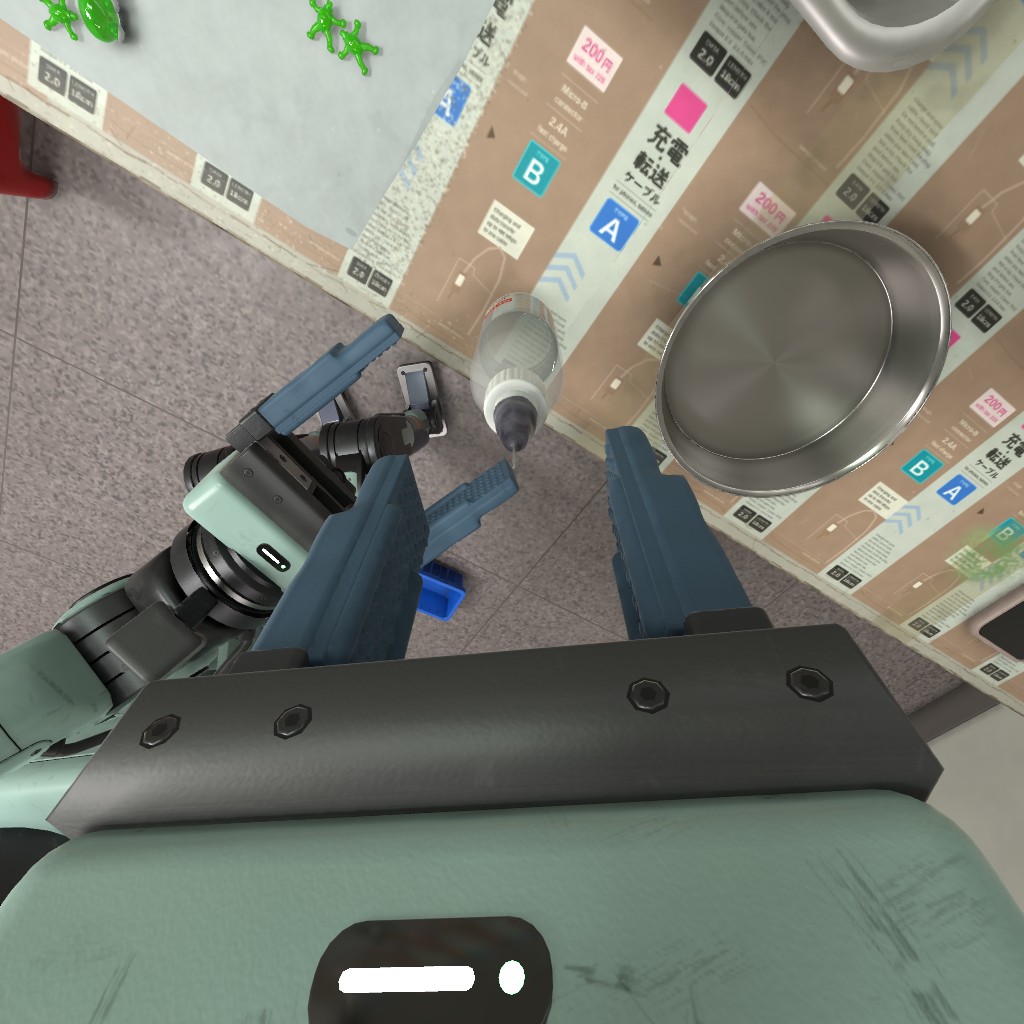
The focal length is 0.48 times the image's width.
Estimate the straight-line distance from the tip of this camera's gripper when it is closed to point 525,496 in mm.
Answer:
1061

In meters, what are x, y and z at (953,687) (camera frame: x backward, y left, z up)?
(-1.551, -1.332, -0.530)

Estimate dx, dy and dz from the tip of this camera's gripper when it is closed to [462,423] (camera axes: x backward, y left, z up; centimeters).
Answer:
(-96.2, 10.7, 18.3)

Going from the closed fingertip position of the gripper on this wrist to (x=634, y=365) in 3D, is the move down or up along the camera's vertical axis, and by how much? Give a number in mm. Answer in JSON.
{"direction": "up", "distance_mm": 82}

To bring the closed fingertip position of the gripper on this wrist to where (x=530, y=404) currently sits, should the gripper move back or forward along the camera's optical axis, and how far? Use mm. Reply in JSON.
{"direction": "forward", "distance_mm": 35}

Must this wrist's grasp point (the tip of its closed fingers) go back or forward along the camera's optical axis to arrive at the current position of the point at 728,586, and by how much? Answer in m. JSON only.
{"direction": "back", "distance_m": 0.068}

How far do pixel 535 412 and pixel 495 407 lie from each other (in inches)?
0.60

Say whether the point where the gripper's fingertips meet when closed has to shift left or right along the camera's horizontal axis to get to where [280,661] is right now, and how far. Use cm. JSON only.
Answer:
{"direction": "left", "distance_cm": 3.8}

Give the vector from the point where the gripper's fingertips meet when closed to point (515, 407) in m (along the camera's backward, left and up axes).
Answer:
(-0.030, -0.001, 0.029)

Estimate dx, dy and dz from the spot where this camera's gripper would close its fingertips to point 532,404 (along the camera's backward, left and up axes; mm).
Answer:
(-37, -8, 31)

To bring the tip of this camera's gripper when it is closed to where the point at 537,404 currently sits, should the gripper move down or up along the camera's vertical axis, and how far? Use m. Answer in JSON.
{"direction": "up", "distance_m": 0.033}

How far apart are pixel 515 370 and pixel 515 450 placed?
48 millimetres

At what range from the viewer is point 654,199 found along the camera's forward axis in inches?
10.57

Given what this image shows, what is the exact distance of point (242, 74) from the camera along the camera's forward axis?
24.4 cm

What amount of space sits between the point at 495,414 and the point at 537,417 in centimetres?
1.6

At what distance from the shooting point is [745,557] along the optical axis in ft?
4.259

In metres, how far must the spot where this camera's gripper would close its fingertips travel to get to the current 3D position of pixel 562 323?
0.185

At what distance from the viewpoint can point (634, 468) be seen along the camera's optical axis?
0.399 ft

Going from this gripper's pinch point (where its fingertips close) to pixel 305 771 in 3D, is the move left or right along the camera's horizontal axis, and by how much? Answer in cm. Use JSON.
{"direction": "left", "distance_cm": 2.3}

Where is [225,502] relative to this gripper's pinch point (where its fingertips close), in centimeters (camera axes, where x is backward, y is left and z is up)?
(-9.1, 13.6, -0.4)
